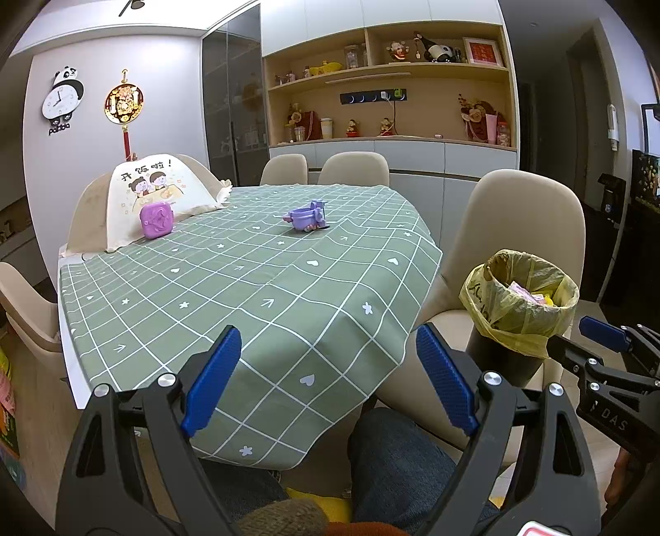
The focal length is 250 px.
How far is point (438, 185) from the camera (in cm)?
126.0
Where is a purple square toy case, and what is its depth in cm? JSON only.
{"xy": [156, 219], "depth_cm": 49.4}
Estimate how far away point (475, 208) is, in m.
0.635
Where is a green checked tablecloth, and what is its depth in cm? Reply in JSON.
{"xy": [256, 284], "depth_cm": 29.4}
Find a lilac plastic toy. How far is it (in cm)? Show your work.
Pixel: (308, 217)
Edges: (282, 219), (325, 214)
Apparent size = sqrt((325 - 282)^2 + (219 - 214)^2) = 43 px
Actual size ≈ 7.7 cm
Distance = focal length * actual size / apparent size = 250 * 7.7 / 43 = 44.8 cm
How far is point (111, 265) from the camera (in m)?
0.384
